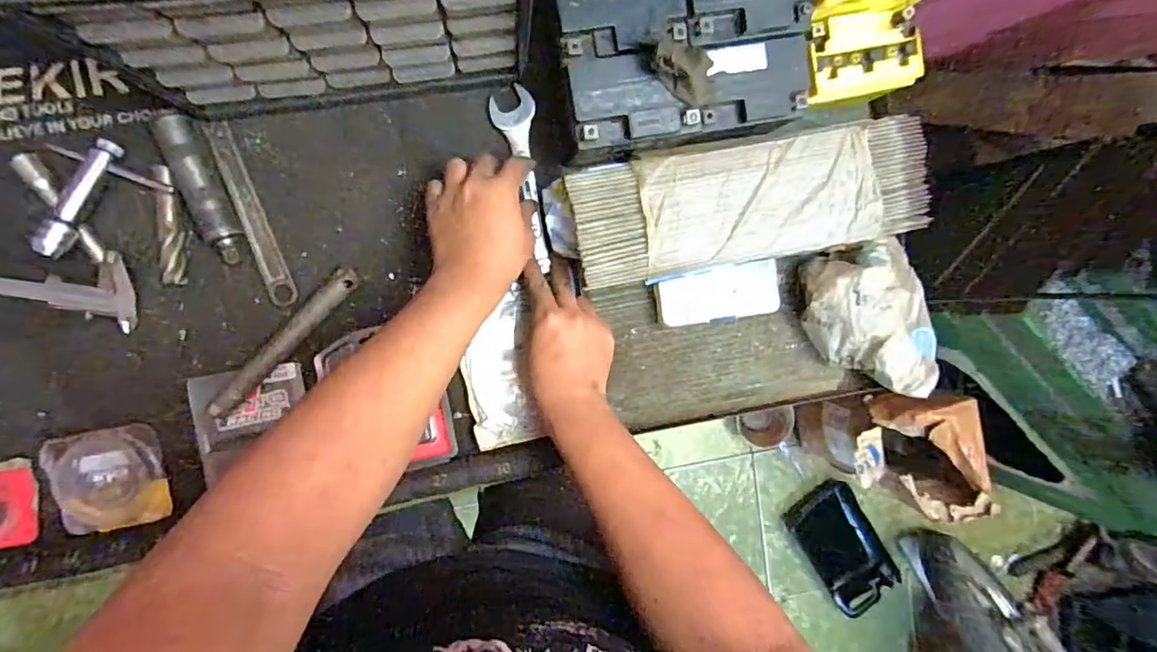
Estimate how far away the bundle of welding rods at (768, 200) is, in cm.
50.9
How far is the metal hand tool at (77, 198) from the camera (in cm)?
47.5
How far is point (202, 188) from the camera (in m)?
0.479
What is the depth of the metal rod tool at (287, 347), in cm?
52.2
